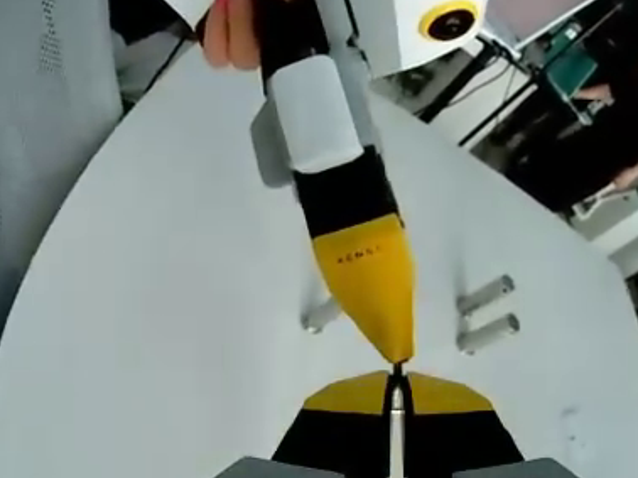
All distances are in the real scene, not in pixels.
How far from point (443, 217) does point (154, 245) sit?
1.108 ft

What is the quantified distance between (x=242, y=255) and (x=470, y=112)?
2.121 m

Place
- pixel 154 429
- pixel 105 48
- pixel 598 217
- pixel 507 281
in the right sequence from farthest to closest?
pixel 598 217 → pixel 507 281 → pixel 105 48 → pixel 154 429

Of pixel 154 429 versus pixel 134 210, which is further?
pixel 134 210

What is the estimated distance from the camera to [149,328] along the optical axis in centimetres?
20.9

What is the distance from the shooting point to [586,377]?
0.417 m

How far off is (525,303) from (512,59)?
405 millimetres

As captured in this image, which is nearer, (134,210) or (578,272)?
(134,210)

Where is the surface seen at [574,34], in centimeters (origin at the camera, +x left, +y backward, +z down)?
(-124.9, -124.0, -103.4)

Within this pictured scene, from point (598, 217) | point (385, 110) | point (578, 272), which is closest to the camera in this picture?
point (385, 110)

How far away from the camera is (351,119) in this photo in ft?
0.319

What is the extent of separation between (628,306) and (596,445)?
1.894 ft

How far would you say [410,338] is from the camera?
0.361 feet

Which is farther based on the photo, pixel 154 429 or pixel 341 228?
pixel 154 429

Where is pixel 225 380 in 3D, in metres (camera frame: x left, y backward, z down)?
(0.063, -0.216, 0.092)

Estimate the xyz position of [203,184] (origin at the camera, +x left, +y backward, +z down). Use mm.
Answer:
(97, -285, -43)

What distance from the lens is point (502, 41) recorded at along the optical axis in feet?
1.614

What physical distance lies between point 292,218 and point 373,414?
242 mm

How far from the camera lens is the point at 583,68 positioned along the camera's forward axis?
1252 millimetres

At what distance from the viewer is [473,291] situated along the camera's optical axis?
15.15 inches

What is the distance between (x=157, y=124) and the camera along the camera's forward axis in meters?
0.290

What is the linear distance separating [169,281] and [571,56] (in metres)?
1.939

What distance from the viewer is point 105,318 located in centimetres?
19.6
